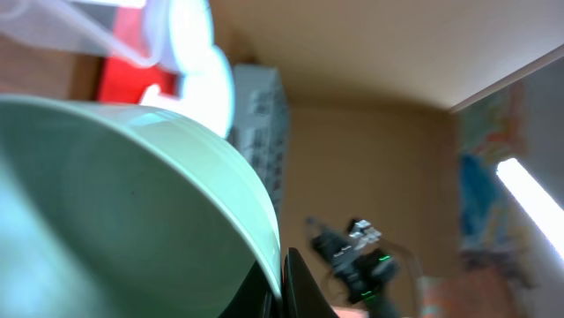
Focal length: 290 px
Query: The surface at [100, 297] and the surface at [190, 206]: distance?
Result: approximately 0.058 m
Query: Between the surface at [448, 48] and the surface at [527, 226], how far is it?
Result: approximately 2.007 m
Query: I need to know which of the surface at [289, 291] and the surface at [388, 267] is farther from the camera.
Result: the surface at [388, 267]
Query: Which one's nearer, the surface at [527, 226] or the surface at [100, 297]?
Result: the surface at [100, 297]
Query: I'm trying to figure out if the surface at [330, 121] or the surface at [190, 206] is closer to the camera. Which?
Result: the surface at [190, 206]
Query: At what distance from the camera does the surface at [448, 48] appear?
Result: approximately 0.681 m
